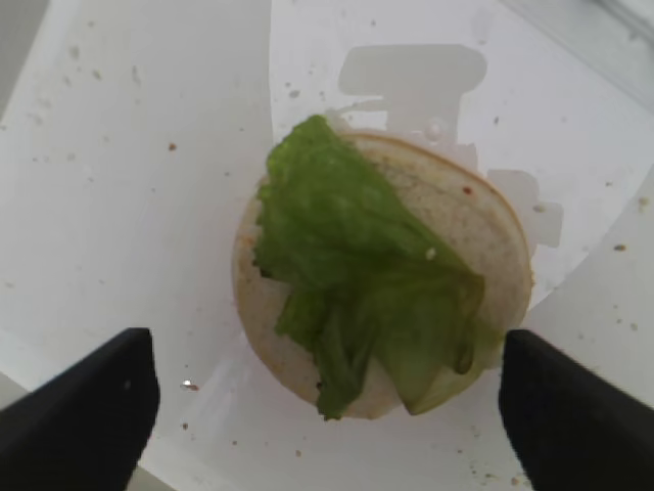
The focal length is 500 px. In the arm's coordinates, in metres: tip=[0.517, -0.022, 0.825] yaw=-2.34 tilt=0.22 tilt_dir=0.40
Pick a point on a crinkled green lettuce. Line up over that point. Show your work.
Crinkled green lettuce: pixel (357, 276)
Going straight down, the gripper lands at: (344, 326)
Error right in the picture ≈ 0.003 m
Error up in the picture ≈ 0.016 m
Picture right, in the arm's axes = (cos(yaw), sin(yaw)) = (cos(-2.34), sin(-2.34)) = (-0.696, -0.718)
Picture up, in the arm's axes = (-sin(yaw), cos(yaw)) = (0.718, -0.696)
Move = error right × picture right + error up × picture up = 0.003 × (-0.696, -0.718) + 0.016 × (0.718, -0.696) = (0.009, -0.013) m
New position = tip + move = (0.517, -0.022) + (0.009, -0.013) = (0.526, -0.035) m
Distance to move = √(0.009² + (-0.013)²) = 0.016 m
Lined up to begin with (within 0.02 m)? 0.016 < 0.02, so yes
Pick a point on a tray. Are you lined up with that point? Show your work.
Tray: pixel (123, 152)
Going straight down, the gripper lands at: (344, 326)
Error right in the picture ≈ -0.078 m
Error up in the picture ≈ 0.043 m
Picture right, in the arm's axes = (cos(yaw), sin(yaw)) = (cos(-2.34), sin(-2.34)) = (-0.696, -0.718)
Picture up, in the arm's axes = (-sin(yaw), cos(yaw)) = (0.718, -0.696)
Move = error right × picture right + error up × picture up = -0.078 × (-0.696, -0.718) + 0.043 × (0.718, -0.696) = (0.085, 0.026) m
New position = tip + move = (0.517, -0.022) + (0.085, 0.026) = (0.602, 0.004) m
Distance to move = √(0.085² + 0.026²) = 0.089 m
Lined up (within 0.02 m)? 0.089 ≥ 0.02, so no
